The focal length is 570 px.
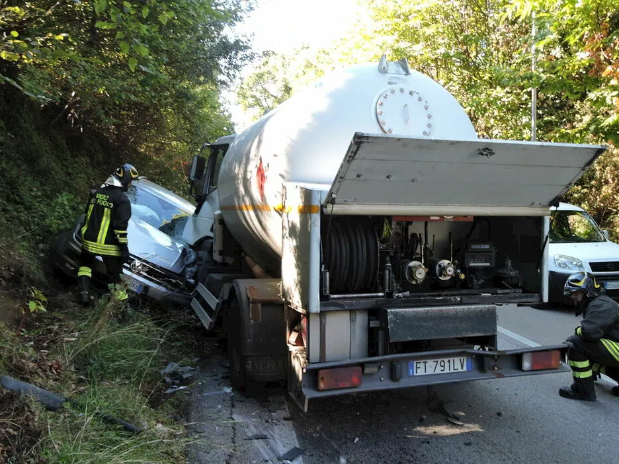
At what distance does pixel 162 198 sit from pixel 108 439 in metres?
5.61

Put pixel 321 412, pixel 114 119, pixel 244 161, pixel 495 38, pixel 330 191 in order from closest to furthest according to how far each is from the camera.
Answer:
pixel 330 191, pixel 321 412, pixel 244 161, pixel 114 119, pixel 495 38

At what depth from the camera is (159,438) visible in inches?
143

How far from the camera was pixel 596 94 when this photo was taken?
31.0ft

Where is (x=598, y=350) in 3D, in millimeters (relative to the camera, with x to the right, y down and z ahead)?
(2406, 990, 4727)

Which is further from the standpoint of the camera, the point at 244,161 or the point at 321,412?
the point at 244,161

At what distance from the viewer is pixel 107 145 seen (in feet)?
46.8

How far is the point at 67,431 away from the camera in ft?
10.7

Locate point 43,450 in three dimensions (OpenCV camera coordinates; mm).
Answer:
(-1383, 1136, 2994)

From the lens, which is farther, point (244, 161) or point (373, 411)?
point (244, 161)

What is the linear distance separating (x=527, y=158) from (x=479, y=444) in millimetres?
2001

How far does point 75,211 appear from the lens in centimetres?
891

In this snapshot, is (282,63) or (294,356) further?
(282,63)

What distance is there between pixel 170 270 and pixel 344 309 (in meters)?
3.44

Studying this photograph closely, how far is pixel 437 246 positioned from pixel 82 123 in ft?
34.9

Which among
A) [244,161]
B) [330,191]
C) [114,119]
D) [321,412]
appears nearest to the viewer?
[330,191]

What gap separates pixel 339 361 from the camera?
3814 mm

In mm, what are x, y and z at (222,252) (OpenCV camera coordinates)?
(-1045, 251, 6889)

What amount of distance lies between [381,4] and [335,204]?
44.5ft

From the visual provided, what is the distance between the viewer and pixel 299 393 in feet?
12.4

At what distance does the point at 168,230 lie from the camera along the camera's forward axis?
8072mm

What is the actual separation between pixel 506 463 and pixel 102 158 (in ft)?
40.7

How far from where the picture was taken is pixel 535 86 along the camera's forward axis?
9.93 m
